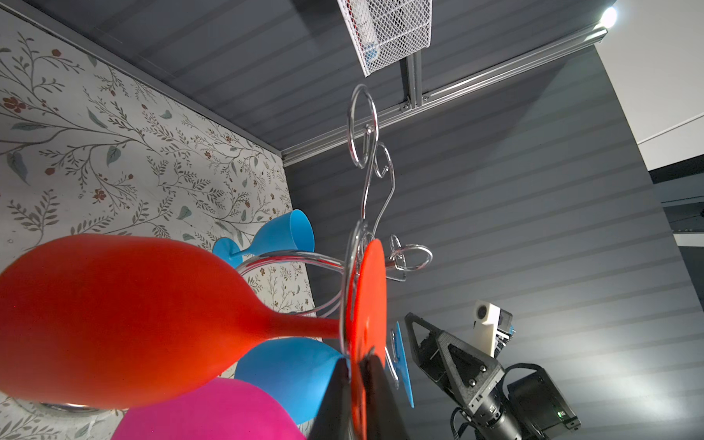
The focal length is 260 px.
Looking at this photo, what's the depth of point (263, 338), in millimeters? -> 118
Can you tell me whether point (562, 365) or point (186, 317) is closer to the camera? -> point (186, 317)
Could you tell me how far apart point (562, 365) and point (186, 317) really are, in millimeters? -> 880
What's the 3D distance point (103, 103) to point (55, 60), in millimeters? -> 55
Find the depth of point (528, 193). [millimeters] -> 706
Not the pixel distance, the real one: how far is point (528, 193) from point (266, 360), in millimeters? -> 747
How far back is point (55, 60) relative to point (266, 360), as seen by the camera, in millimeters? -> 64
